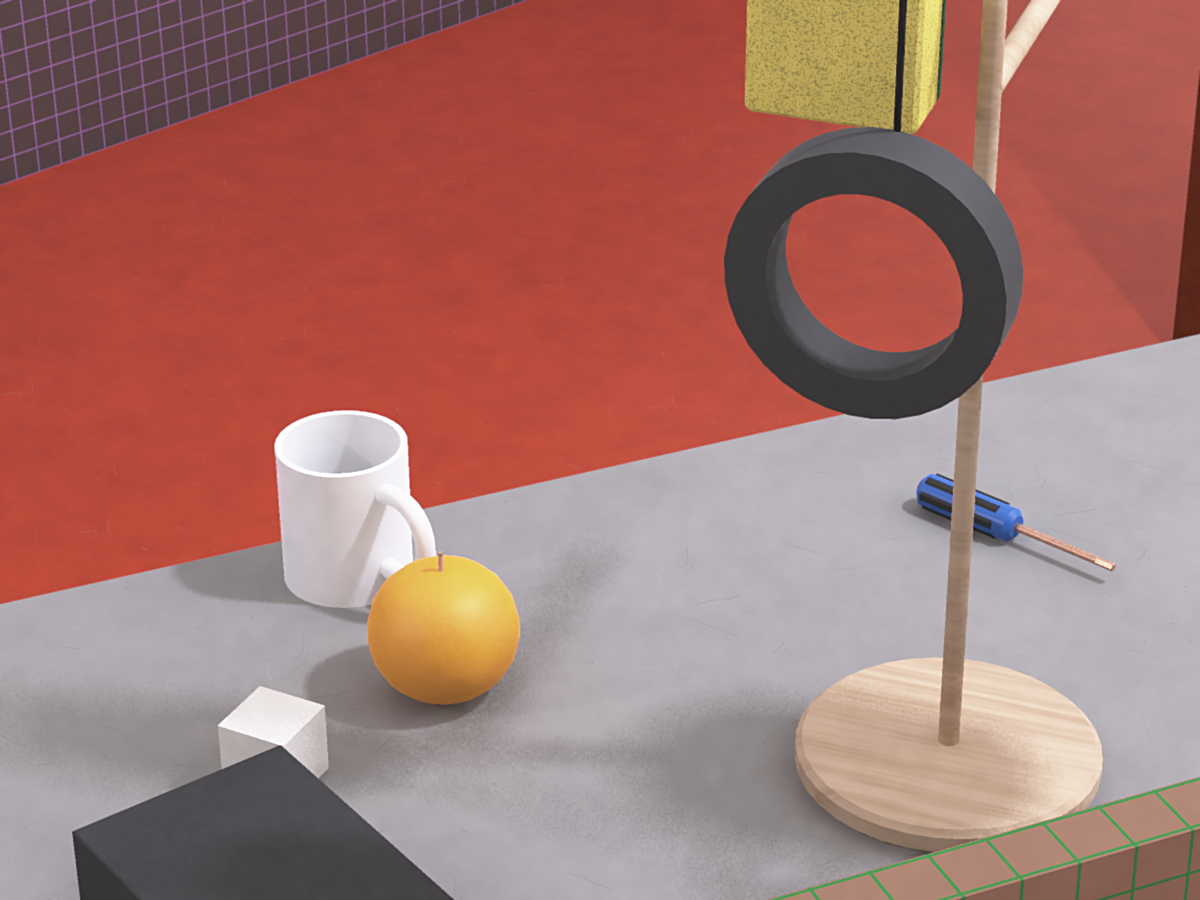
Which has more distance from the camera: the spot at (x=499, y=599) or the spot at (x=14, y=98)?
the spot at (x=14, y=98)
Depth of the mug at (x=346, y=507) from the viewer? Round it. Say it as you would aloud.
one hundred fifty centimetres
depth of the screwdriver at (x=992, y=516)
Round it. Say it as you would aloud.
one hundred fifty-seven centimetres
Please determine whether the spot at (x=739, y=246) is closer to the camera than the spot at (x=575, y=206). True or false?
true
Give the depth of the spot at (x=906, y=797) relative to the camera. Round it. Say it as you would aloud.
one hundred thirty-seven centimetres
